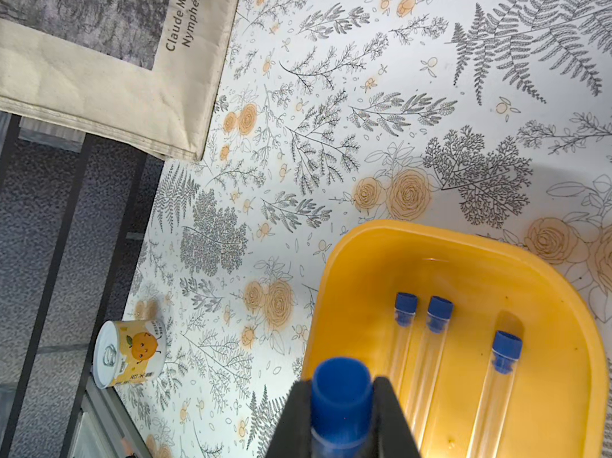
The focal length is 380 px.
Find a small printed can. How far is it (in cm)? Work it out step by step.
Position in the image: (131, 342)
Edges: (94, 355), (165, 351)
Span in pixels = sqrt((165 - 94)^2 + (355 - 351)^2) = 71 px
Physical span: about 8.8 cm
Distance = focal length * physical span / span in pixels = 380 * 8.8 / 71 = 47.1 cm
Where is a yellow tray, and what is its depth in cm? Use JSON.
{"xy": [507, 292], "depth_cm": 24.0}
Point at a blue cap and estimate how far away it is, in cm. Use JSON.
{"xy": [339, 380], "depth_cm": 8.6}
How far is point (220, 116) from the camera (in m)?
0.529
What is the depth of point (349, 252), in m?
0.258
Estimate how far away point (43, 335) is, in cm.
60.6
